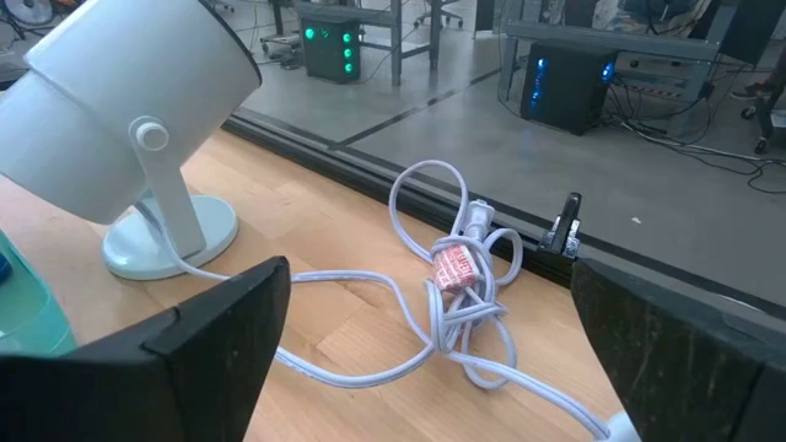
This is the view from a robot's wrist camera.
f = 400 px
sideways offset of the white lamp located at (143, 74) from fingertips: 16 cm left.
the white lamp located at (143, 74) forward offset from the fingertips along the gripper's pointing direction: 16 cm.
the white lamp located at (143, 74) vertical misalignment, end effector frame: 6 cm up.
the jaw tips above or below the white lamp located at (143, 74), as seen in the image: Below.
